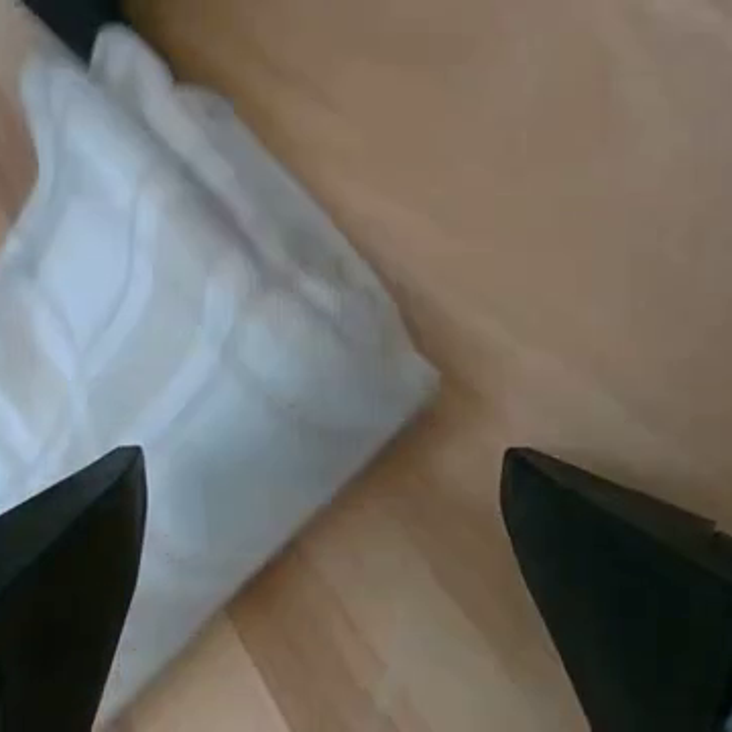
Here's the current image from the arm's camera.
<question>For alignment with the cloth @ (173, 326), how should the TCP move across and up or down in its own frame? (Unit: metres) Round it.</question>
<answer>That's 0.03 m to the left and 0.01 m up.</answer>
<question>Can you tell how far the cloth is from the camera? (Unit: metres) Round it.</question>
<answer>That's 0.15 m.</answer>
